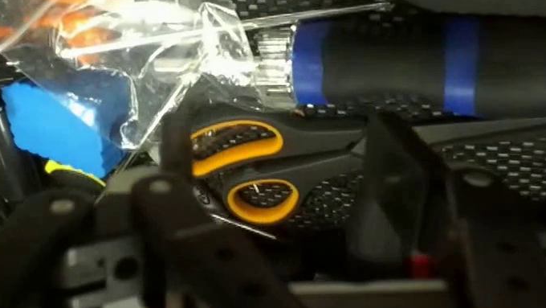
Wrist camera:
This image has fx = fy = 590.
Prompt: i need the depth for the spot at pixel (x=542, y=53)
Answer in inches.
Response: 9.4 in.

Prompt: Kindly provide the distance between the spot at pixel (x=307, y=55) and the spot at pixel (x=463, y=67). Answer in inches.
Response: Best guess: 2.5 in.

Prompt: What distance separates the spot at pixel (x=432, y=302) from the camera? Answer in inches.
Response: Approximately 3.8 in.

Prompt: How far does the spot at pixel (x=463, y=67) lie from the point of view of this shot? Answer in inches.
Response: Maybe 9.7 in.

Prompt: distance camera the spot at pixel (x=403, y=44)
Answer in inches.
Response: 10.0 in from the camera.

